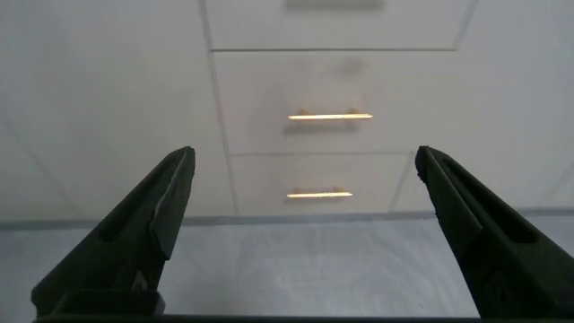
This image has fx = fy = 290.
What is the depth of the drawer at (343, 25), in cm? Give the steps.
True span ≈ 39.4 cm
Edges: (210, 25), (465, 25)
Span in pixels = 465 − 210 = 255 px
Depth = focal length × true span ÷ span in pixels = 290 × 39.4 ÷ 255 = 44.8 cm
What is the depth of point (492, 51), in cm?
48.6
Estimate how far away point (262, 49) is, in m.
0.465
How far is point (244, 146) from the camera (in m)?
0.604
